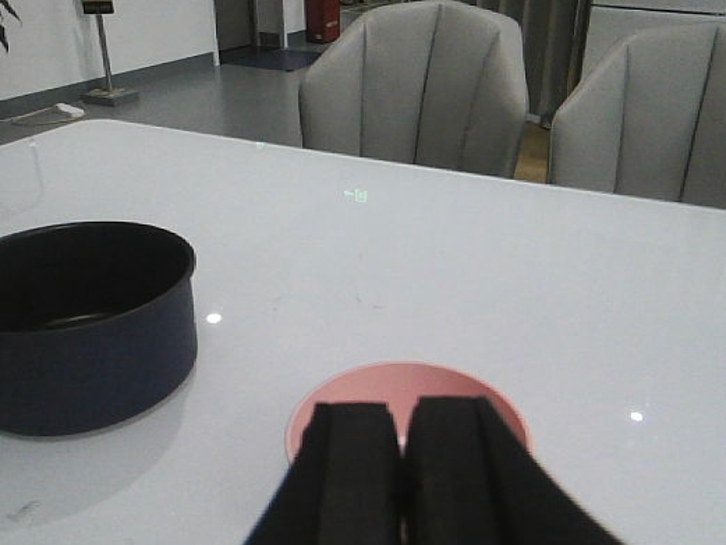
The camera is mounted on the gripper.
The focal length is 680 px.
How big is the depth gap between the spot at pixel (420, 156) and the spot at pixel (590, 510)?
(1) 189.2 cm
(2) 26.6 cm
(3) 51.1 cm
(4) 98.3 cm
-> (4) 98.3 cm
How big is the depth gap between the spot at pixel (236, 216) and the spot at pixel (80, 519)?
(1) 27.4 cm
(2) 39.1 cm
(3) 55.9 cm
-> (2) 39.1 cm
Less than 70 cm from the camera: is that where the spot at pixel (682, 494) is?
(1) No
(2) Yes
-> (2) Yes
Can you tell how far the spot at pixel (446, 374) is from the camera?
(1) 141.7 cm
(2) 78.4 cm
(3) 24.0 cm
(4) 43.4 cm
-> (4) 43.4 cm
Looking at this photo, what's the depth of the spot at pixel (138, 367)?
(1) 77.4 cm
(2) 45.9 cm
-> (2) 45.9 cm
